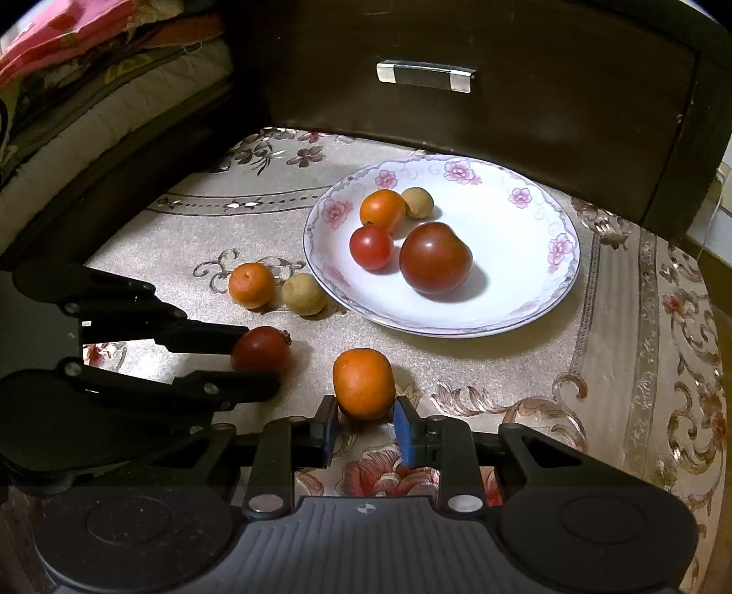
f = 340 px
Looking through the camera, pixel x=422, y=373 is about 0.18 meters away.
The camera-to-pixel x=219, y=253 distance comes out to 0.25 meters.
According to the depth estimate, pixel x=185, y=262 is 0.25 meters from the camera.
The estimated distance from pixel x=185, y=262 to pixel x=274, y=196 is 0.10 meters.
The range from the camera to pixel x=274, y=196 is 0.29 meters.
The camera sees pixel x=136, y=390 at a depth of 0.10 meters.
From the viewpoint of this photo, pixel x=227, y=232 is 0.27 meters away.
